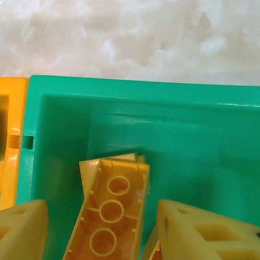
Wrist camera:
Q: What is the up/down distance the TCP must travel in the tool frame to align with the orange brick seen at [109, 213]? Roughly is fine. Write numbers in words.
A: down: nineteen millimetres
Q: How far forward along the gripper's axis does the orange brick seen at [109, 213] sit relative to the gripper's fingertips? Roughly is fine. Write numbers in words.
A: sixteen millimetres
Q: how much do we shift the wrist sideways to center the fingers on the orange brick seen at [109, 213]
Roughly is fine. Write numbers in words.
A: right: four millimetres
